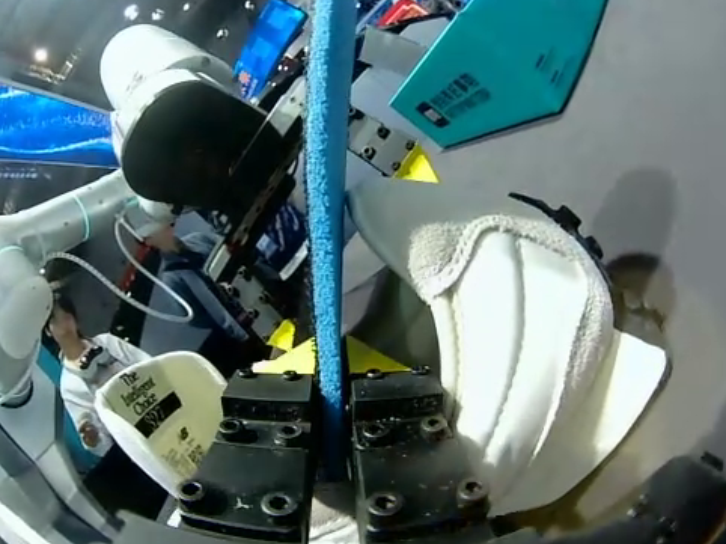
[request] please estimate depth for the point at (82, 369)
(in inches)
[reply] From the viewpoint of this photo, the point at (82, 369) is 36.8 in away.
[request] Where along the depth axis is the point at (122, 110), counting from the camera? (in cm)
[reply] The z-distance from the camera to the point at (122, 110) is 10.4 cm.
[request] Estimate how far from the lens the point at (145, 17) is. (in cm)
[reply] Seen from the camera, the point at (145, 17) lies at a depth of 308.2 cm.
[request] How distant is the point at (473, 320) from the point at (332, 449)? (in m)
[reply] The real-world distance between the point at (332, 449) and the point at (473, 320) is approximately 0.055 m.
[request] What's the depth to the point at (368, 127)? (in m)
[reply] The point at (368, 127) has a depth from the camera of 0.143 m.
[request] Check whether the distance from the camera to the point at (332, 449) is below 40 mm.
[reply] no
